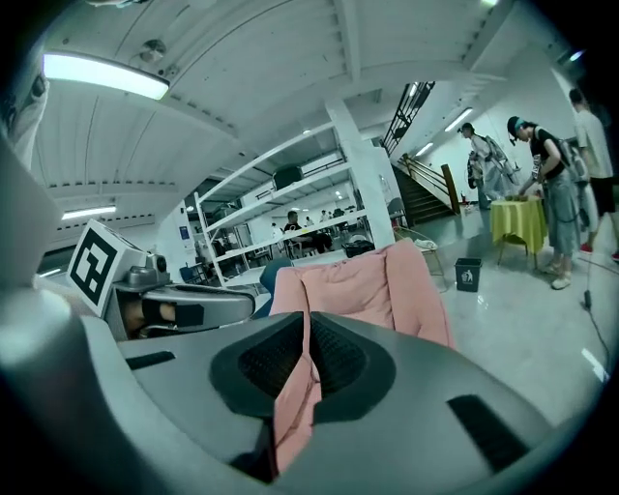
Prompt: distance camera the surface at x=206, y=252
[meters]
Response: The depth is 4.78m.

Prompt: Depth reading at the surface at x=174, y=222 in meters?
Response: It's about 3.73m away.

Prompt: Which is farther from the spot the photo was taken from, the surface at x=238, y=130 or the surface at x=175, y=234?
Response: Probably the surface at x=175, y=234.

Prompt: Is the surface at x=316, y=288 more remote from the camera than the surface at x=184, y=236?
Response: No

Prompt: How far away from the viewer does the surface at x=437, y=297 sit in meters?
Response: It's roughly 0.34m from the lens.

